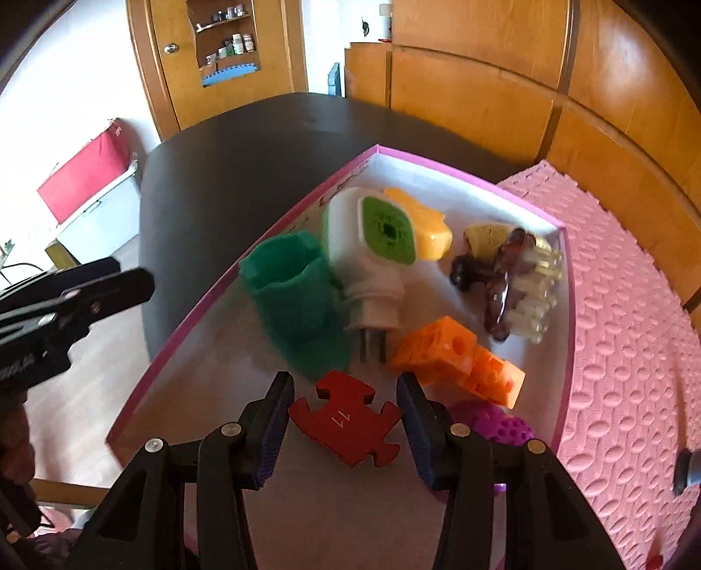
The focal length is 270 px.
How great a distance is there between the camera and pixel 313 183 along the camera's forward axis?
0.292 meters

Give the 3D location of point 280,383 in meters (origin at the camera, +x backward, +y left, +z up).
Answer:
(-0.105, 0.026, -0.032)

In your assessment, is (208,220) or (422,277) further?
(208,220)

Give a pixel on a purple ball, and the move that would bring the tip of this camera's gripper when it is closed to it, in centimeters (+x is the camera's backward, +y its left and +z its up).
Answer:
[495, 423], offset (3.8, -6.1, -1.2)

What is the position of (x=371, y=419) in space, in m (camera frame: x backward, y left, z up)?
(-0.102, -0.011, -0.046)

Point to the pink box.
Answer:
[212, 297]

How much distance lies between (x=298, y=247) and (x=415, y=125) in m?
0.482

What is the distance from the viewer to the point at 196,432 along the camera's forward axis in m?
0.116

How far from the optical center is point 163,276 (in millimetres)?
226

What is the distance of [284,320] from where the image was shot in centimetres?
11.3

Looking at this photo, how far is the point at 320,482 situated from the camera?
10.6 cm

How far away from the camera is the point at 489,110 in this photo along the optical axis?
0.337 m

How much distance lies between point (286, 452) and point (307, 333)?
0.060 metres

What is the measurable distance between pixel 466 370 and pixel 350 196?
9.9 cm

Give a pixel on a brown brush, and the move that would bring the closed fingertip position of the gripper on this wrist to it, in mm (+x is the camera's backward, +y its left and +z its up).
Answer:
(522, 280), offset (22, -82, 48)

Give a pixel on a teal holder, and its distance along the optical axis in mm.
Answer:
(293, 298), 103 mm

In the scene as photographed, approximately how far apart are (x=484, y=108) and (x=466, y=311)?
17.56 inches

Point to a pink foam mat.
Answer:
(625, 350)

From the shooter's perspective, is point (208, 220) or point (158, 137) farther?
point (158, 137)

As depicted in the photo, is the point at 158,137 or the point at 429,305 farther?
the point at 158,137

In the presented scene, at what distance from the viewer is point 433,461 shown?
0.217 ft

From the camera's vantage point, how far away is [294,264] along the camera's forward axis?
0.111m
